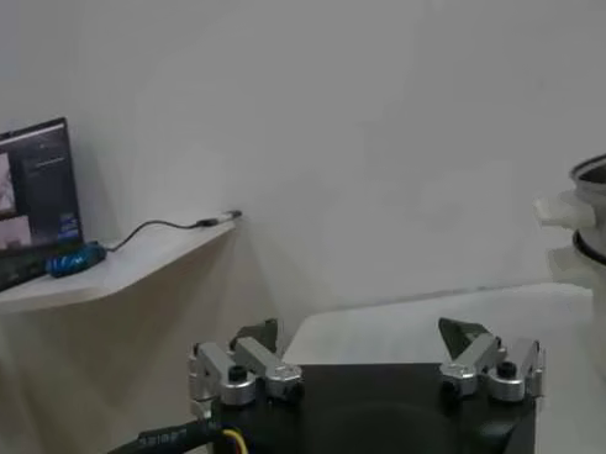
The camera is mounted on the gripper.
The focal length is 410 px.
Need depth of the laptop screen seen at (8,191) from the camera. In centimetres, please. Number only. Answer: 85
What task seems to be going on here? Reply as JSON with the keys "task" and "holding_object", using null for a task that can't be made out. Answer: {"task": null, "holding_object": false}
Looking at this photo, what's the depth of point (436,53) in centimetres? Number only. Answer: 62
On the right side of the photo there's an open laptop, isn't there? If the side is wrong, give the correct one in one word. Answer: Left
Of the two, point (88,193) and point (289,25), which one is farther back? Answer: point (88,193)
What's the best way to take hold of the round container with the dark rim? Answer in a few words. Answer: By its pale side handle
